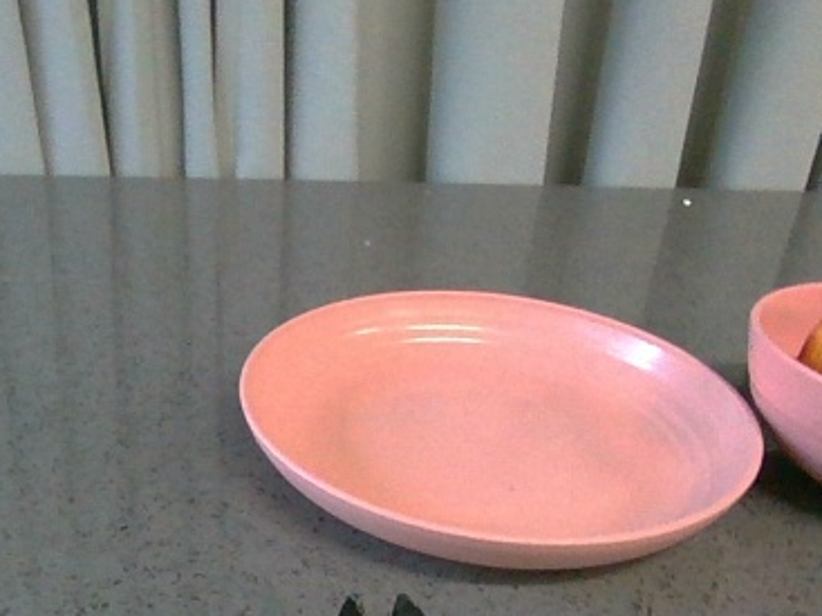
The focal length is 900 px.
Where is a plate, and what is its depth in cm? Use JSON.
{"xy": [482, 428], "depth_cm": 36.7}
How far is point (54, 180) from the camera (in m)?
0.699
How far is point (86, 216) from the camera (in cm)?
62.6
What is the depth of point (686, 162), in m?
0.734
